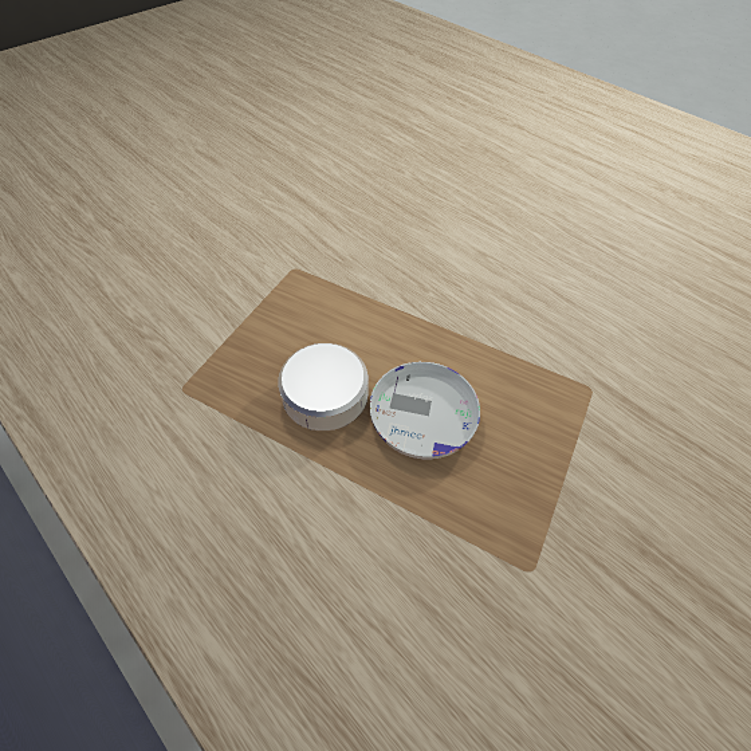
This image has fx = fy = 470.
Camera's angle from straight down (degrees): 35
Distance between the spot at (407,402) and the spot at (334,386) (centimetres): 8
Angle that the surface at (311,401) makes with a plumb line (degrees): 89
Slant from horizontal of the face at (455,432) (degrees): 1
